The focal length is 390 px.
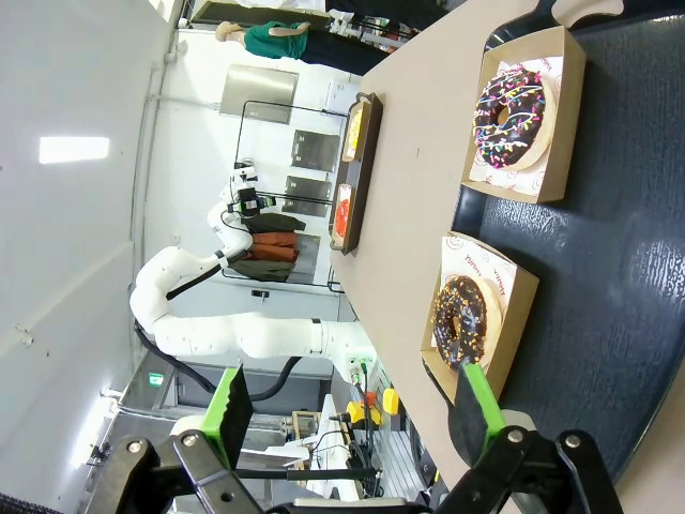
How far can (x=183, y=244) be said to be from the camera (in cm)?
393.1

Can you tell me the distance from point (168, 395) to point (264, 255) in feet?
6.574

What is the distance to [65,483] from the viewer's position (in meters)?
2.170

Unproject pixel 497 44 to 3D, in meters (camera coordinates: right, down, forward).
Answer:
(0.161, -0.230, 0.338)

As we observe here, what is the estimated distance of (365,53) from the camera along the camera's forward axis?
2382mm

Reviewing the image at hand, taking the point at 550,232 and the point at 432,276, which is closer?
the point at 550,232

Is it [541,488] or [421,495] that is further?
[421,495]

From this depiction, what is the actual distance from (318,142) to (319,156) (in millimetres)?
144

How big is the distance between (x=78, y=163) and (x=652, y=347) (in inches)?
119.66

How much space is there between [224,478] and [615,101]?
30.9 centimetres

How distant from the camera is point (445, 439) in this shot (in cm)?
40.2

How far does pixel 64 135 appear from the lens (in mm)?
1984

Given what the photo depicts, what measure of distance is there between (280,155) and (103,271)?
205.7cm

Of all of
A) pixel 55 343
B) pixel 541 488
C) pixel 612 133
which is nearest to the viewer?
pixel 541 488

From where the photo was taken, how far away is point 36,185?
1.794 meters

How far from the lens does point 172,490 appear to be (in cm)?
8.8

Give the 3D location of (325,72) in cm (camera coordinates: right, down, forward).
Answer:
(-17.5, -195.0, 359.8)

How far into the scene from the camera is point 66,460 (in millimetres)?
2255

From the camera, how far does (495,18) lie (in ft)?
1.238

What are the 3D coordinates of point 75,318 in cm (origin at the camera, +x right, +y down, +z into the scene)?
(-208.3, 41.5, 250.3)

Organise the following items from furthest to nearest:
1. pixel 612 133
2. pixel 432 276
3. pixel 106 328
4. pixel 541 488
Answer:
pixel 106 328 > pixel 432 276 > pixel 612 133 > pixel 541 488

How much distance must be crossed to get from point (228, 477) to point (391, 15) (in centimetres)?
225.7

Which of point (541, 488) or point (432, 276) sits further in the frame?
point (432, 276)
